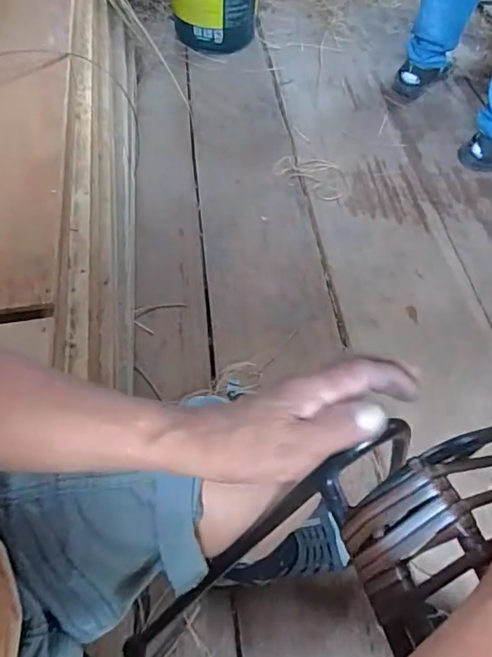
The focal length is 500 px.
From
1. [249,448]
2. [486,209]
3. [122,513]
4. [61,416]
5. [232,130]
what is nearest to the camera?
[249,448]

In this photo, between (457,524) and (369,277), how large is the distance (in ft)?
2.73

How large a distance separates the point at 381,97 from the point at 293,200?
50.8 cm

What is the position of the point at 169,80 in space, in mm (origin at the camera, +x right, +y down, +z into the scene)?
(-213, -741, 1404)

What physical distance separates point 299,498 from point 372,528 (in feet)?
0.26

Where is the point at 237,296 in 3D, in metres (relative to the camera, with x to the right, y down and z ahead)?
(-0.009, -0.086, 1.059)

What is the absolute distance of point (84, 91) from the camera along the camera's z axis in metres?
1.00

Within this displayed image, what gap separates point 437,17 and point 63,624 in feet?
4.90

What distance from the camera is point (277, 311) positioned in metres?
1.04

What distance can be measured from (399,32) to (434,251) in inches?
39.52

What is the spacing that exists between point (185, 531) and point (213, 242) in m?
0.81

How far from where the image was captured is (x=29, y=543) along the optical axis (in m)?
0.41

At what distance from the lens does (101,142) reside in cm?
100.6

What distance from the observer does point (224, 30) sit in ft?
4.70

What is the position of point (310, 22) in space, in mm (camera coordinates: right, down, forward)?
(230, -1070, 1581)

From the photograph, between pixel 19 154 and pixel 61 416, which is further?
pixel 19 154

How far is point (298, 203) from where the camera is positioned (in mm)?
1195

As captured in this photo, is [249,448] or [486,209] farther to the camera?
[486,209]

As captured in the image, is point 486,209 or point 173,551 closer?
point 173,551

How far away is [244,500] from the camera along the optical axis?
1.324 ft

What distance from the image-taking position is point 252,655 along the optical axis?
0.77m

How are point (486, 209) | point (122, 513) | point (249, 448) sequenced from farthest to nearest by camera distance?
point (486, 209)
point (122, 513)
point (249, 448)

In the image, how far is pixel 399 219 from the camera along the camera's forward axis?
114.8 centimetres
